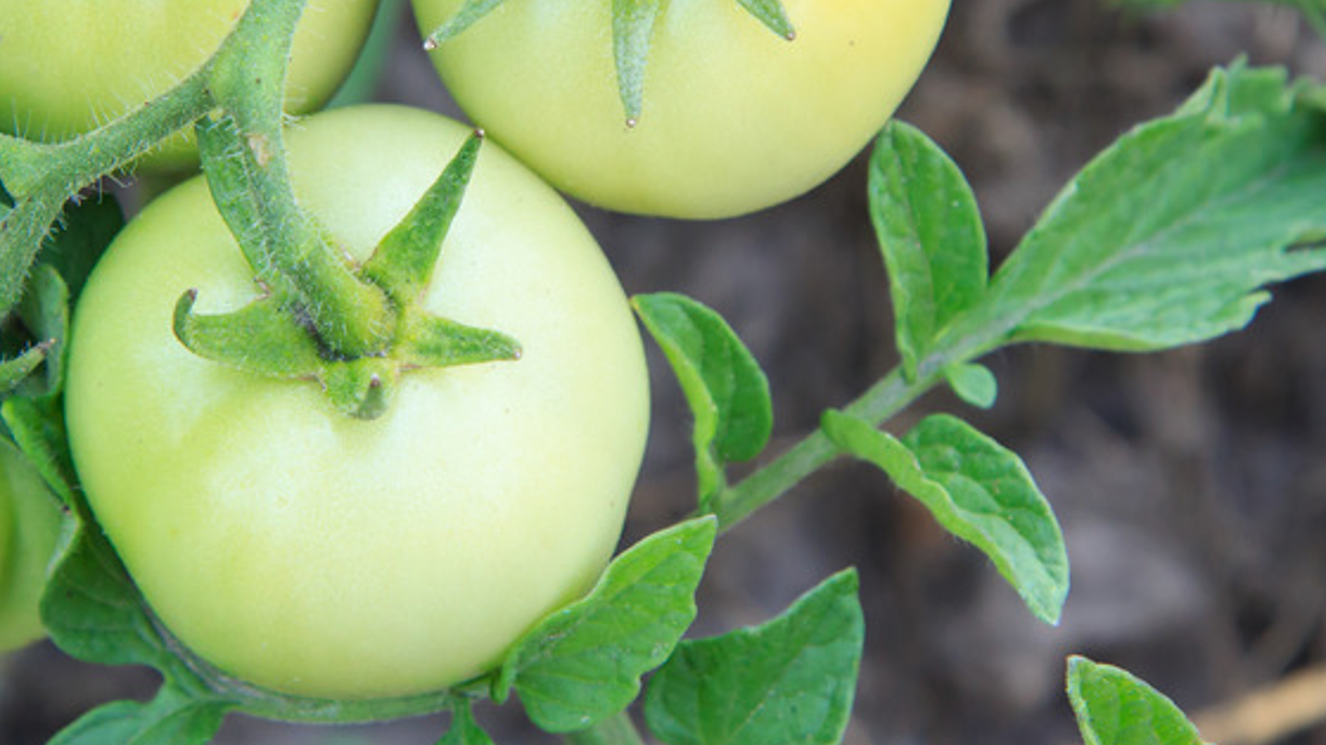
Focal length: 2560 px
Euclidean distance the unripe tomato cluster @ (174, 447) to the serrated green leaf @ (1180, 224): 5.1 in.
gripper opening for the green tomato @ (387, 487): 2.3 in.
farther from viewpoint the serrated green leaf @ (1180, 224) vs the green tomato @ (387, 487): The serrated green leaf.
